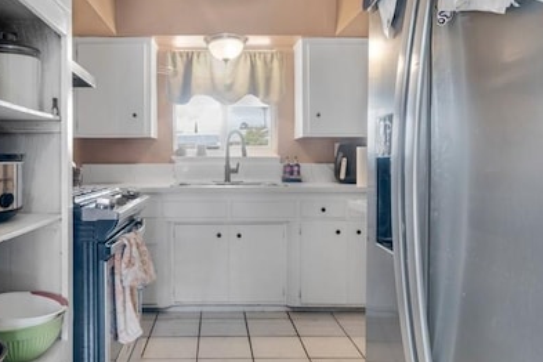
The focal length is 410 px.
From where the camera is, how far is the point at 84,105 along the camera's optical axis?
2987mm

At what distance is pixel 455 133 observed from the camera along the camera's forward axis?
33.0 inches

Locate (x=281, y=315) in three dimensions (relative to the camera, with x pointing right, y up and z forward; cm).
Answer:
(5, -96, 302)

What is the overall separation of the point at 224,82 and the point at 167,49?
1.90 feet

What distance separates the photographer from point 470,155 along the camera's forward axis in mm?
802

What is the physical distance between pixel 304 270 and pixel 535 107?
252 centimetres

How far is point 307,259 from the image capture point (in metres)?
3.06

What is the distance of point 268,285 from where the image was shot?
3.03m

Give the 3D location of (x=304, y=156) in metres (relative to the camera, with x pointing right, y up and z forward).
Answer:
(0.27, 0.22, 3.63)

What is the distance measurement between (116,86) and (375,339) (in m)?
2.57

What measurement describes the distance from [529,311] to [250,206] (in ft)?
7.74

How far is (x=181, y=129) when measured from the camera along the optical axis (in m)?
3.59

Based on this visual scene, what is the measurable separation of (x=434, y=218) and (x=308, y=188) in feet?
6.89

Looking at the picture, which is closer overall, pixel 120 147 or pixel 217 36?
pixel 217 36

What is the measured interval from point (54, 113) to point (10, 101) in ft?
0.57

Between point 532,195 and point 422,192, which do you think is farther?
point 422,192

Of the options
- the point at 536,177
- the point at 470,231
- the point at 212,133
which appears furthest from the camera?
the point at 212,133

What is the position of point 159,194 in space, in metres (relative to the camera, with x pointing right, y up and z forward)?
(-0.82, -0.09, 2.88)

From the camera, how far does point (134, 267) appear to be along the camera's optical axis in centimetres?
159

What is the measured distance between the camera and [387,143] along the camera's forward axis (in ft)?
3.77

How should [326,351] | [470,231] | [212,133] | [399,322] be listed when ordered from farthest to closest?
[212,133] → [326,351] → [399,322] → [470,231]

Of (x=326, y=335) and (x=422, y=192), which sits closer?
(x=422, y=192)

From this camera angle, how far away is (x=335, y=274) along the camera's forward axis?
10.1 feet
